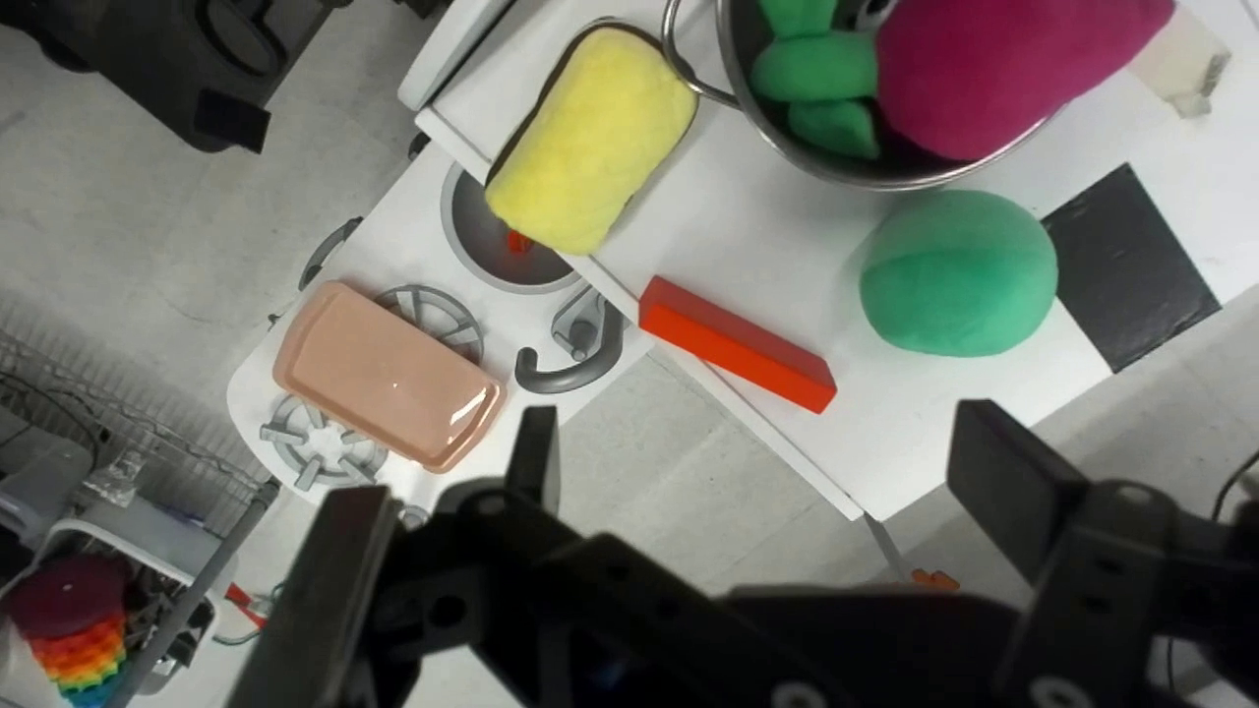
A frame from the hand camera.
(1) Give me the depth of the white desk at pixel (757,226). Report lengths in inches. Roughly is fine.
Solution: The depth is 12 in.
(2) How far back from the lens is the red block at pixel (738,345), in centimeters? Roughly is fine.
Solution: Roughly 30 cm.
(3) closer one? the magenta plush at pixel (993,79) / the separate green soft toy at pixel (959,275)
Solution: The magenta plush is nearer.
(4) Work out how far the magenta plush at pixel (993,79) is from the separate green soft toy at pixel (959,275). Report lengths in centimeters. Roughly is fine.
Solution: The distance is about 7 cm.
